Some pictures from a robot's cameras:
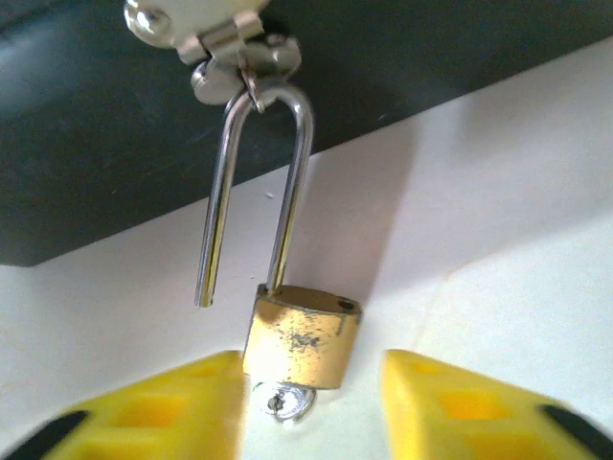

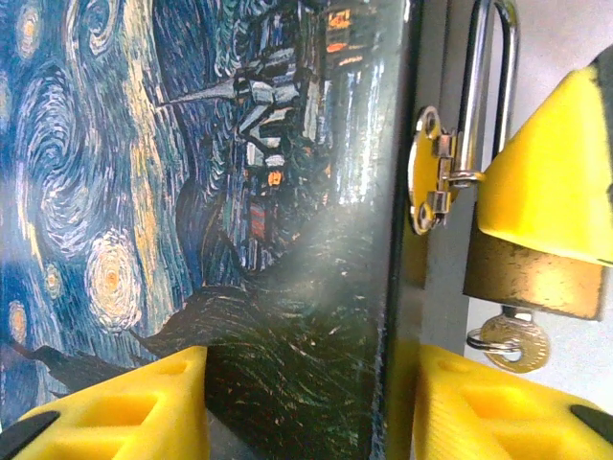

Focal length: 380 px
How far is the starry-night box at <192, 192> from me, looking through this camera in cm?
The depth is 9 cm.
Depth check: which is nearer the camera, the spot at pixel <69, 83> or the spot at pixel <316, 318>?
That's the spot at pixel <316, 318>.
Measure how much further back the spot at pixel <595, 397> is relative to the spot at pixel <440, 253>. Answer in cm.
It's 4 cm deeper.
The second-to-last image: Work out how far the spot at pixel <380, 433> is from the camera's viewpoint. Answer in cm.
Depth: 11 cm.
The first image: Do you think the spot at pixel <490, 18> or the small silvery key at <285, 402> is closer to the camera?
The spot at pixel <490, 18>, by the look of it.
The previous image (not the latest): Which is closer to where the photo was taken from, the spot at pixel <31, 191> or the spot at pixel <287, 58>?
The spot at pixel <287, 58> is the nearer one.
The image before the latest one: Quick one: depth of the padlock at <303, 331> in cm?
10 cm, roughly.
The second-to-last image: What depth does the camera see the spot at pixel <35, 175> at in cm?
It's 9 cm away.
